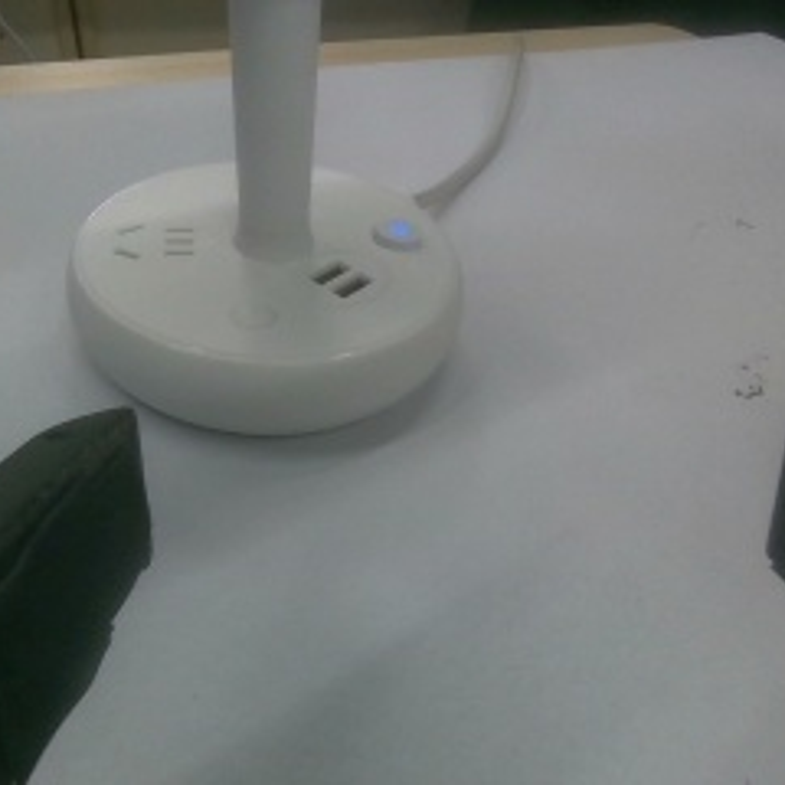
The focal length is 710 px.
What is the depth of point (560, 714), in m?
0.149
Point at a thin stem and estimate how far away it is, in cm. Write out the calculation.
Position in the image: (276, 125)
Opposite edges: (237, 130), (312, 130)
Size in pixels = 312 − 237 = 75 px
Real size ≈ 2.0 cm
Distance = focal length × real size / size in pixels = 710 × 2.0 / 75 = 18.9 cm
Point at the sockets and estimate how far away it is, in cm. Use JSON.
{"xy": [341, 282], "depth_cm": 20.5}
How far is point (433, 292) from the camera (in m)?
0.208
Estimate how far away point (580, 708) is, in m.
0.150
